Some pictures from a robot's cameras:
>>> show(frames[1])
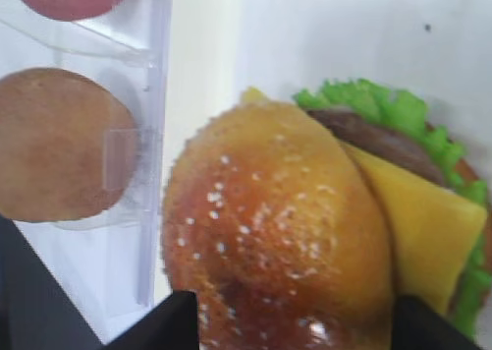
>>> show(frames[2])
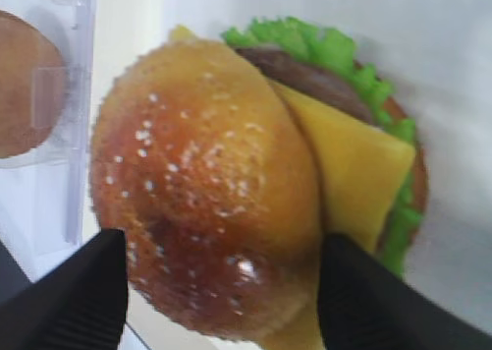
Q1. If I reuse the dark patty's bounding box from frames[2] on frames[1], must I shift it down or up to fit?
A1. down

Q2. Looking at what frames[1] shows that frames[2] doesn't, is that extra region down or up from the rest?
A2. up

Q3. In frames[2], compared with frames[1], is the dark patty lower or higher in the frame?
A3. higher

